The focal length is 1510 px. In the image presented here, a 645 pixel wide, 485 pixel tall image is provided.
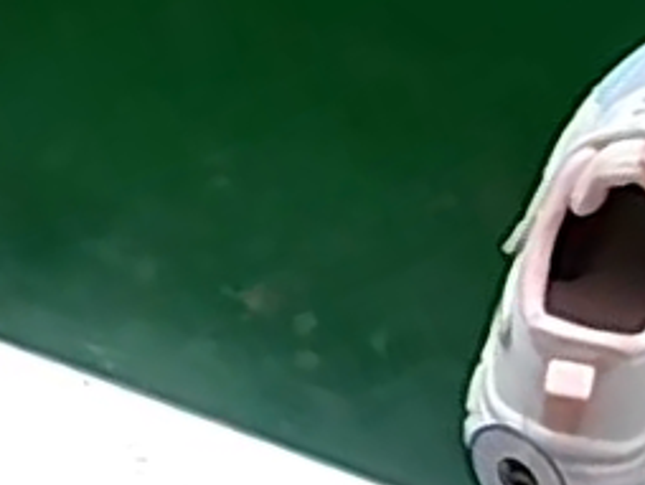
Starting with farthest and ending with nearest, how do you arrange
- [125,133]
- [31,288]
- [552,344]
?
[125,133] > [31,288] > [552,344]

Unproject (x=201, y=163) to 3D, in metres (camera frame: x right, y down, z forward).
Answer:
(-0.059, -0.038, 0.731)

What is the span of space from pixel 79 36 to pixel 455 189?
0.218 metres

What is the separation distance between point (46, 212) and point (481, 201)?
20.4 centimetres

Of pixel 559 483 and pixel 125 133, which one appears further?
pixel 125 133

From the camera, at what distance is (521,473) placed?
0.585 metres

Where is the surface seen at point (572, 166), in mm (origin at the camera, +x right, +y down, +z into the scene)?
(95, -29, 583)

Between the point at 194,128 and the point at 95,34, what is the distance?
0.085 m

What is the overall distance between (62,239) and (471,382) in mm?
205

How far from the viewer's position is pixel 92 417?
23.96 inches

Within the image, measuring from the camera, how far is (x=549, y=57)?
0.785 meters

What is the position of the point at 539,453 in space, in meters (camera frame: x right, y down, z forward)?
(0.083, 0.080, 0.578)

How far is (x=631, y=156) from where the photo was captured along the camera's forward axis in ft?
1.842

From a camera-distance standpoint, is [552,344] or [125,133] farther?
[125,133]

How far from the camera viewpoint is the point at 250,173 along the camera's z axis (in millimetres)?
726

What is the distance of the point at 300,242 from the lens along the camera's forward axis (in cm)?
69.8

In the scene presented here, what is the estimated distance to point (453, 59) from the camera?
78.5 centimetres

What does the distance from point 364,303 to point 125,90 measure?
18.0 cm

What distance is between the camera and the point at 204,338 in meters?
0.664

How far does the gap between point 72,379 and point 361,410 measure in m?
0.124

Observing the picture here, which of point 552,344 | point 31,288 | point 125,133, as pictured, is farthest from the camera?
point 125,133

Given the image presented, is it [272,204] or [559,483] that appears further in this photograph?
[272,204]

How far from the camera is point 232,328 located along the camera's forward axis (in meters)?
0.668
